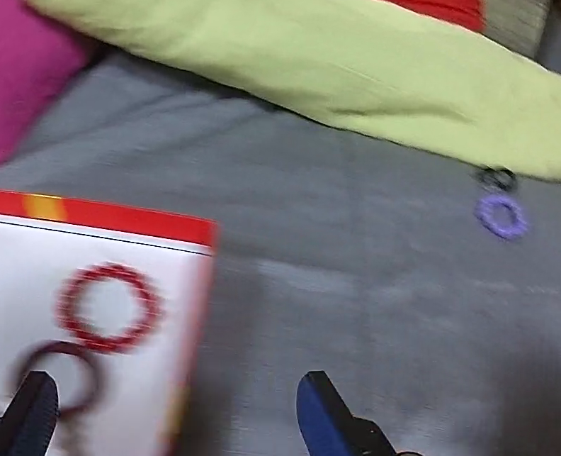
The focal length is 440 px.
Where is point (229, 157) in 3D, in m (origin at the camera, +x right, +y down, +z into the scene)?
(-0.044, -0.063, 0.385)

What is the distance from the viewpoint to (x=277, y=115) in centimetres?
45.4

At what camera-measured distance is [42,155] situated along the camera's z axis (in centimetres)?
33.0

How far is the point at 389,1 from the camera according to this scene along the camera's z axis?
0.824m

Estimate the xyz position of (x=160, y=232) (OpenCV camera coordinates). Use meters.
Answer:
(-0.078, 0.002, 0.276)

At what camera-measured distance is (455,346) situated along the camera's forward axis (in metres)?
0.275

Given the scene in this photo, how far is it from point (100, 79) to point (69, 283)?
279 mm

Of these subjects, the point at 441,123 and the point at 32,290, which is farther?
the point at 441,123

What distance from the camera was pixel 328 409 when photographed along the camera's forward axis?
0.098 meters

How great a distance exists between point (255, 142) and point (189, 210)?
0.119 meters

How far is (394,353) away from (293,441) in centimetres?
9.0

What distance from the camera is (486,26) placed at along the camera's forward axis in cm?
89.9

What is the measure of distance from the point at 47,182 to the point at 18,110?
0.356ft

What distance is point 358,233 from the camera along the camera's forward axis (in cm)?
34.0

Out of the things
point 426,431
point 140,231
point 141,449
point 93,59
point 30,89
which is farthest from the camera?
point 93,59

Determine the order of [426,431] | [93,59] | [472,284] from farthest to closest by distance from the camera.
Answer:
[93,59] → [472,284] → [426,431]

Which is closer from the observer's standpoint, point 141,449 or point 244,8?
point 141,449

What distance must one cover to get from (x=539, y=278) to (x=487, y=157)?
172 mm

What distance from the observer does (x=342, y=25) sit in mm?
441

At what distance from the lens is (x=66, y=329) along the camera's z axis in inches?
8.86

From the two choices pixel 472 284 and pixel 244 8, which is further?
pixel 244 8

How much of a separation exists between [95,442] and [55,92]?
37.5 cm

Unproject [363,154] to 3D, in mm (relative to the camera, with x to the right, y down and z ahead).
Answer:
(85, -74, 431)
